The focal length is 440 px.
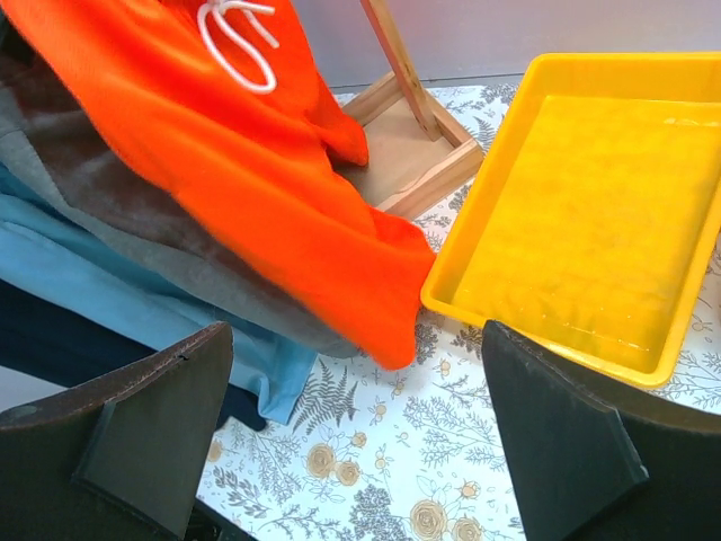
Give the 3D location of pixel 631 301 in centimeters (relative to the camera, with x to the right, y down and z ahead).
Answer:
(28.4, 2.7, 46.1)

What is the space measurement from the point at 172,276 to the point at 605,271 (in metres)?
0.447

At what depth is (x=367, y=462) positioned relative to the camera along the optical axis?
51.7 cm

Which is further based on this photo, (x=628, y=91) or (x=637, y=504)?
(x=628, y=91)

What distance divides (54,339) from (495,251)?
0.486 meters

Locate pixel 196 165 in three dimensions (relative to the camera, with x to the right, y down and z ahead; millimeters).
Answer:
(-114, -76, 305)

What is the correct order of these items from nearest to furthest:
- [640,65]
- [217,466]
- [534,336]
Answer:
[534,336], [640,65], [217,466]

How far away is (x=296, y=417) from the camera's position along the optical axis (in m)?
0.583

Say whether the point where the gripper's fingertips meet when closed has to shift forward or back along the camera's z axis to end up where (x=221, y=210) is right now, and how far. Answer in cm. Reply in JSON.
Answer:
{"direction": "forward", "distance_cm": 17.4}

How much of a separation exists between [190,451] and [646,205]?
0.544m

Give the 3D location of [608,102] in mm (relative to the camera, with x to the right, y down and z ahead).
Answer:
(322, -225, 569)

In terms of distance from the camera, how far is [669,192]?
49.0cm

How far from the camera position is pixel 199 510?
590mm

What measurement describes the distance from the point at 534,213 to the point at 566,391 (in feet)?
1.657

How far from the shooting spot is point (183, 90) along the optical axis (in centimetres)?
30.8

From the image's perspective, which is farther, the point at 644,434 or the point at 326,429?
the point at 326,429

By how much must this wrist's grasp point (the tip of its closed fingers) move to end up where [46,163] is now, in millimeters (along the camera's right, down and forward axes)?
(-216, -96, 154)

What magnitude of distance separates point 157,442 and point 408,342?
0.391m

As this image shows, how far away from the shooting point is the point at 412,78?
0.576 m

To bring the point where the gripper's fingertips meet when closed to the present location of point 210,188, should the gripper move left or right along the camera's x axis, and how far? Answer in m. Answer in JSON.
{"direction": "left", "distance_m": 0.106}

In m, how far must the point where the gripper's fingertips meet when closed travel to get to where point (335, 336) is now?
0.383

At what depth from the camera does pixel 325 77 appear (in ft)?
2.822

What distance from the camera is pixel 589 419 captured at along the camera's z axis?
0.080 metres

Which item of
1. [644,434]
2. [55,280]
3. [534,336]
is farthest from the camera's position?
[534,336]

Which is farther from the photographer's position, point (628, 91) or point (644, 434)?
point (628, 91)

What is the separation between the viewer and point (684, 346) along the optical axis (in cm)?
42.6

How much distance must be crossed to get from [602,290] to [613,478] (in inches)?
18.24
